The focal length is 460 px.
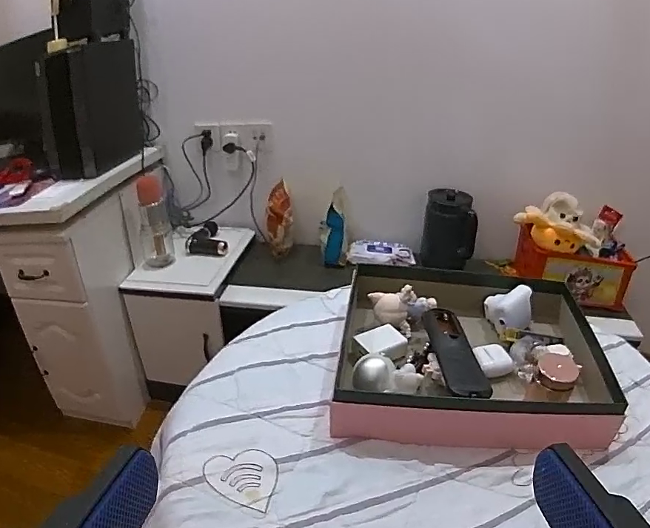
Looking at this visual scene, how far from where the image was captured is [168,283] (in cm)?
118.8

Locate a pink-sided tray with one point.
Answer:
(471, 426)

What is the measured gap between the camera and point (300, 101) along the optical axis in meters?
1.276

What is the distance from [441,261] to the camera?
1.276 metres

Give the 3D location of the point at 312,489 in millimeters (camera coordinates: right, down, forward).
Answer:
(-12, 183, 340)

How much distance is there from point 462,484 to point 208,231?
3.799 feet

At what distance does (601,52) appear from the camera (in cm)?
105.1

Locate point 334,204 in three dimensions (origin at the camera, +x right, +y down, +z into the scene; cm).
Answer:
(2.7, -16.4, 125.0)

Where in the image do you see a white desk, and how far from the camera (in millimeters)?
(57,244), 956 millimeters

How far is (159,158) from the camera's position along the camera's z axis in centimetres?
136.6

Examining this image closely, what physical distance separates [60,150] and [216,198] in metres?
0.537

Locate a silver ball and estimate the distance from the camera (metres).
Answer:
(373, 372), 0.412 metres

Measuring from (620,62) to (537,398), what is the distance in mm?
1191

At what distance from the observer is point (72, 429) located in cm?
125.0

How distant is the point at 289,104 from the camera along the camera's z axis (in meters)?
1.286

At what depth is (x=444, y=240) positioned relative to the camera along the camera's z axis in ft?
4.075

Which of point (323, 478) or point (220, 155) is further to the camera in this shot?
point (220, 155)

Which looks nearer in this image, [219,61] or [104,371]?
[104,371]

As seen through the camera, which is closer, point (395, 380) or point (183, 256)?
point (395, 380)

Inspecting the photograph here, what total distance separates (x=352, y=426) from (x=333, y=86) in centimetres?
107.9
